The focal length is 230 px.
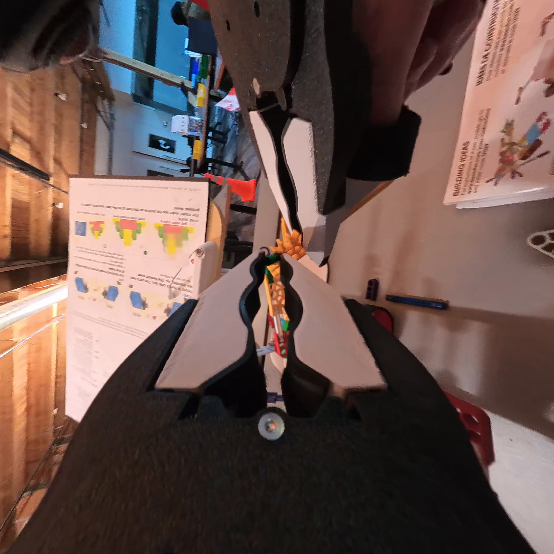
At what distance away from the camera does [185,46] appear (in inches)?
194.17

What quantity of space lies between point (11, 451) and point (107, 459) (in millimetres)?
6616

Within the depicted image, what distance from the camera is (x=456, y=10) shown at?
88mm

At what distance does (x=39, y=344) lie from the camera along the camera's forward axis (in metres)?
4.519

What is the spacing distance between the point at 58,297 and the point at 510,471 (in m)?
5.151

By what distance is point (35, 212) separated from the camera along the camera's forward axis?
428.9 centimetres

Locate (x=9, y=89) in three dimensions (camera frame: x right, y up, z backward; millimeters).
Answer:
(-3716, 2606, -3227)

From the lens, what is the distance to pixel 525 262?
0.150 metres

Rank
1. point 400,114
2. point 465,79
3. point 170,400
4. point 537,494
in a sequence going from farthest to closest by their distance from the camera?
point 465,79
point 537,494
point 400,114
point 170,400

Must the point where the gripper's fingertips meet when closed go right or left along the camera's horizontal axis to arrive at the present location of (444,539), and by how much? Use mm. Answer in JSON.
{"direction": "right", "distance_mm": 27}

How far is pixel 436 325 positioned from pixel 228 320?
190 mm

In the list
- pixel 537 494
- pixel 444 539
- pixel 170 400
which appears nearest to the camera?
pixel 444 539

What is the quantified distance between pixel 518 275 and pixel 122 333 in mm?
466

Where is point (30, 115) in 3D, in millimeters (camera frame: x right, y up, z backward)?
(-4374, 2866, -4119)

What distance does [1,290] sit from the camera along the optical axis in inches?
114.79

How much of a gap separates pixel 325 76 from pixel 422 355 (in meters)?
0.219

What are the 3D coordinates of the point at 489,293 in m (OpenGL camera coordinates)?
(0.151, -0.011, -0.165)

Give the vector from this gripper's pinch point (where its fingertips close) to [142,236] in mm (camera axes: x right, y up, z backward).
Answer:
(-198, 44, -189)

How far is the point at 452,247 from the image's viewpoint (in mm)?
189

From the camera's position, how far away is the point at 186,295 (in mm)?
320

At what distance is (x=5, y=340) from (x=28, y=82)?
4336 mm

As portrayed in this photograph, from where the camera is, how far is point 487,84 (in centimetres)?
16.6

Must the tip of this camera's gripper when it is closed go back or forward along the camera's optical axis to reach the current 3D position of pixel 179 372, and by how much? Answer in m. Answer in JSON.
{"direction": "back", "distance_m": 0.085}

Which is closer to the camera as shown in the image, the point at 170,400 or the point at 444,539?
the point at 444,539

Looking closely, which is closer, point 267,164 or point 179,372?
point 179,372

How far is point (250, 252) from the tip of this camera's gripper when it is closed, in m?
1.388
